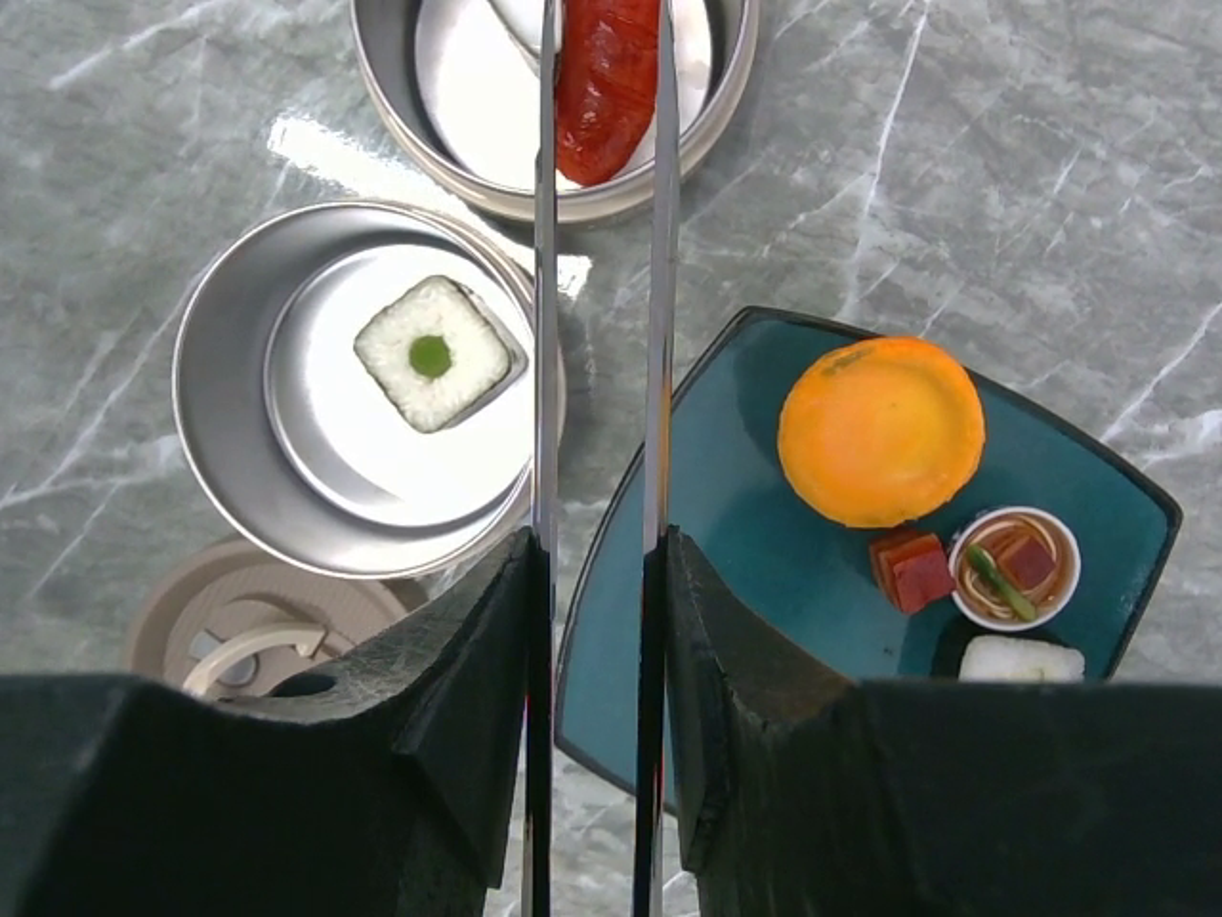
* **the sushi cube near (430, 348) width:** 1.6 inches
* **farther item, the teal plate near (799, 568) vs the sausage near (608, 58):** the teal plate
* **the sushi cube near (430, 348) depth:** 9.4 inches
